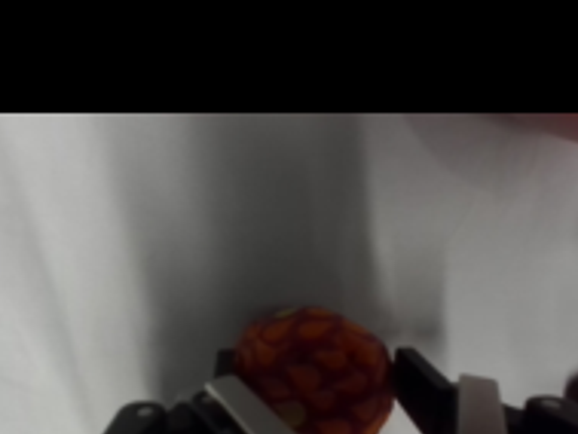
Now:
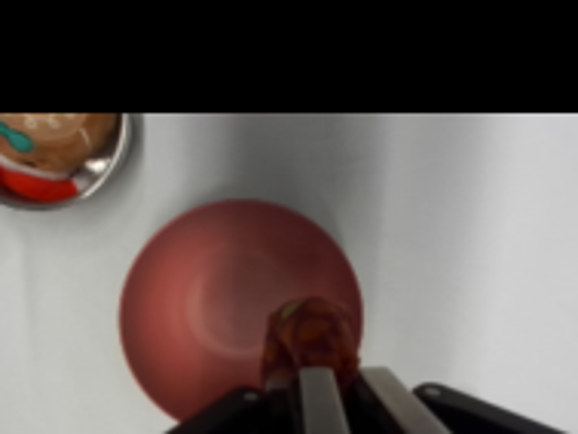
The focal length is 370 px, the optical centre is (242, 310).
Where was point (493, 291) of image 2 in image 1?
out of view
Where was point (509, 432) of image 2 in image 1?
on the gripper
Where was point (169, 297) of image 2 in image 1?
out of view
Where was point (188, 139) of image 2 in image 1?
out of view
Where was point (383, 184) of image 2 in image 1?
out of view
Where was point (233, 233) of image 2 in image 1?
out of view
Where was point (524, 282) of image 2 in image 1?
out of view
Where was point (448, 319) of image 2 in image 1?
out of view
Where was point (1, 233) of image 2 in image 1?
out of view
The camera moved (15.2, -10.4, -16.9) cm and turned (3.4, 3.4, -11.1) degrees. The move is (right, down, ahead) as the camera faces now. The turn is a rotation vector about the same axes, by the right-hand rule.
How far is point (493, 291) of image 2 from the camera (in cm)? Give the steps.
Match in image 1: out of view, so can't triangulate
Depth by eye ≈ 32.7 cm
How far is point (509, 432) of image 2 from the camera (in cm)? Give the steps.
Match in image 1: it moves with the camera, so can't triangulate
Depth by eye ≈ 9.1 cm
